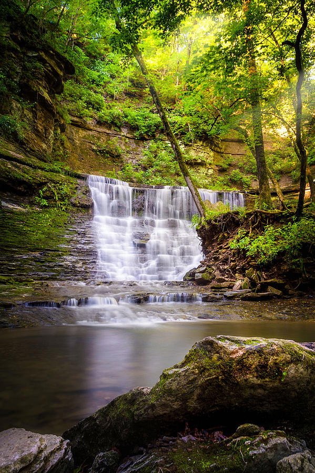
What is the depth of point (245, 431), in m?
0.992
